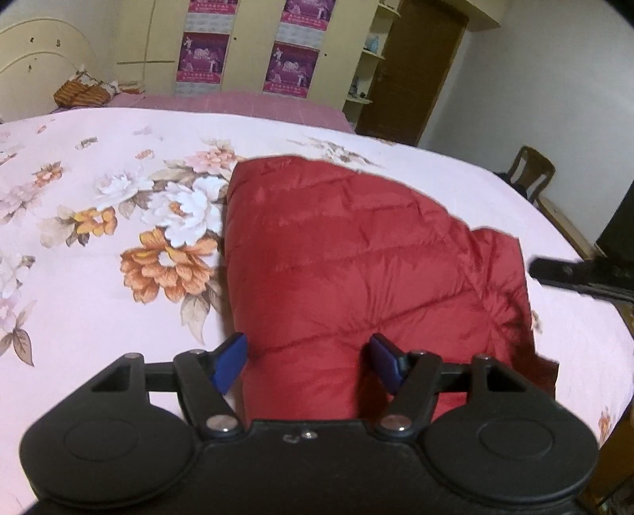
### How far from the camera would you say point (496,205) is? [metres] Format: JSON
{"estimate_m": 0.63}

### Which is the far one, point (255,27) or point (306,99)? Format: JSON
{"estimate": "point (306,99)"}

### Point (78,287) vs point (254,64): is the first one nearer the camera? Format: JSON
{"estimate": true}

### Is it more than 0.1 m from the camera to point (348,449)? Format: JSON
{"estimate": false}

### Camera-to-point (457,142) range? [metres] Format: JSON
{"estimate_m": 2.61}

